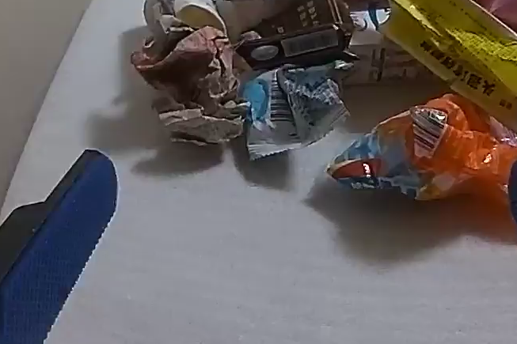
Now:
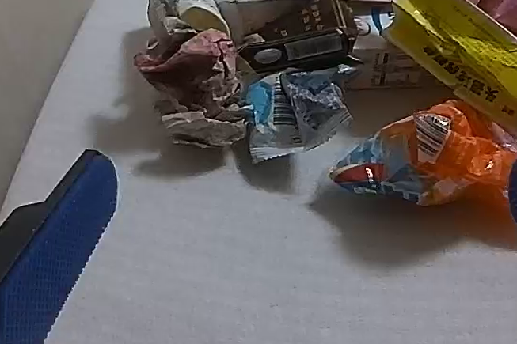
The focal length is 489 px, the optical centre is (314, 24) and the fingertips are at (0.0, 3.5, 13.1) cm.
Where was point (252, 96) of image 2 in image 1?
[249, 93]
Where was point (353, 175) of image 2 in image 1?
[351, 170]
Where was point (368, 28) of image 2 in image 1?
[364, 24]
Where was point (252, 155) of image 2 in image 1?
[249, 152]
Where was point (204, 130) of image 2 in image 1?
[202, 127]
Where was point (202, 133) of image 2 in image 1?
[199, 130]
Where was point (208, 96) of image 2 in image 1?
[205, 93]
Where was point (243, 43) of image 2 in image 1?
[240, 41]
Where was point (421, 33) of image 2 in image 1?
[417, 28]
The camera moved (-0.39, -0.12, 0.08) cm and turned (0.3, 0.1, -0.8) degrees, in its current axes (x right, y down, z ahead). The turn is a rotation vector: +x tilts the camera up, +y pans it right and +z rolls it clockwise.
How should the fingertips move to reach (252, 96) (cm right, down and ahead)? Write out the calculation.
Match in image 1: (249, 93)
Lens distortion: small
Corrected for the turn = (249, 93) rotated by (-0.3, -0.1, 0.8) degrees = (247, 95)
Disparity in x = 247 - 252 = -5 px, too small to triangulate
Depth by eye ~ 30.0 cm
Right of the camera = (x - centre x) * depth / focal length = (252 - 314) * 30.0 / 489 = -3.8 cm
Down from the camera = (y - centre y) * depth / focal length = (96 - 24) * 30.0 / 489 = 4.4 cm
From the fingertips = (right, down, depth) - fingertips = (-3.8, 4.4, 30.0) - (0.0, 3.5, 13.1) = (-3.8, 0.9, 16.9) cm
If I closed now, would that point be between the fingertips? no
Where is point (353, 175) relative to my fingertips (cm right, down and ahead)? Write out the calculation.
Match in image 1: (351, 170)
Lens distortion: small
Corrected for the turn = (351, 170) rotated by (-0.3, -0.1, 0.8) degrees = (348, 173)
Disparity in x = 348 - 353 = -5 px, too small to triangulate
Depth by eye ~ 25.9 cm
Right of the camera ~ 2.2 cm
Down from the camera ~ 8.3 cm
From the fingertips = (right, down, depth) - fingertips = (2.2, 8.3, 25.9) - (0.0, 3.5, 13.1) = (2.2, 4.8, 12.8) cm
If I closed now, would that point be between the fingertips? no
